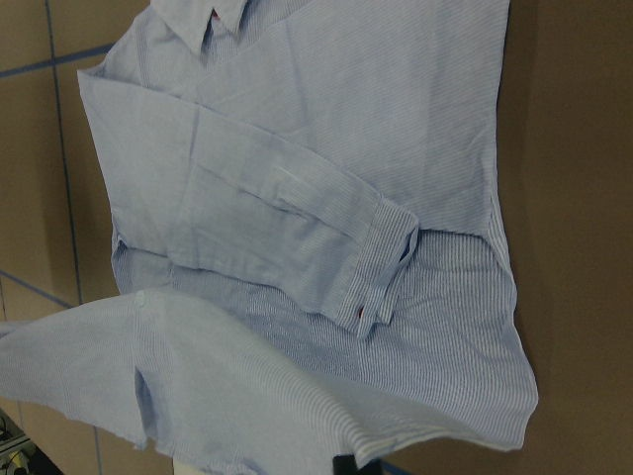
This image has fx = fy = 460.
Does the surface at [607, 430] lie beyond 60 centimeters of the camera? No
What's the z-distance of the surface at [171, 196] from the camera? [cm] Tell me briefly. It's 54.1 centimeters away.
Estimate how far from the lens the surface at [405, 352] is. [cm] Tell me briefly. The camera is 37.2 centimeters from the surface at [405, 352].
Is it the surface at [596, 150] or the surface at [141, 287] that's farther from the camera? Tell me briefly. The surface at [141, 287].
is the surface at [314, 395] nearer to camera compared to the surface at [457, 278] Yes
